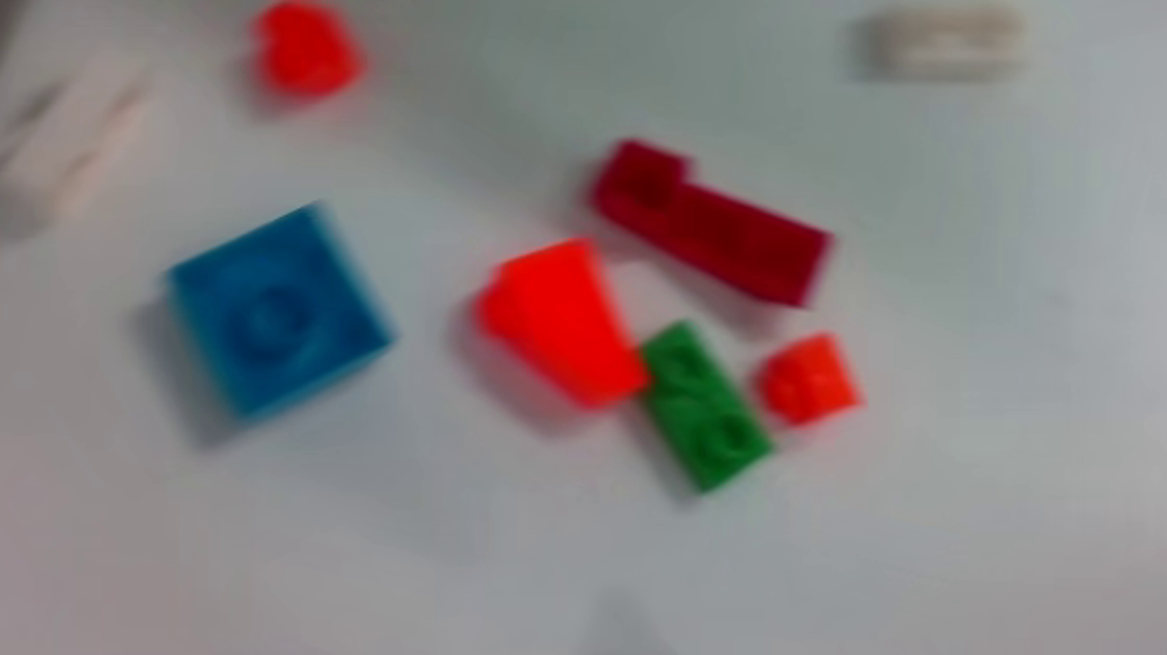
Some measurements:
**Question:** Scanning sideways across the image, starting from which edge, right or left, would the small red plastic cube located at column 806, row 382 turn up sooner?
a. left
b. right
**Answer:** b

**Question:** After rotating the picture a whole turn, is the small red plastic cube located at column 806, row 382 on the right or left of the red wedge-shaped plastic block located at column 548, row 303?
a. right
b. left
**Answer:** a

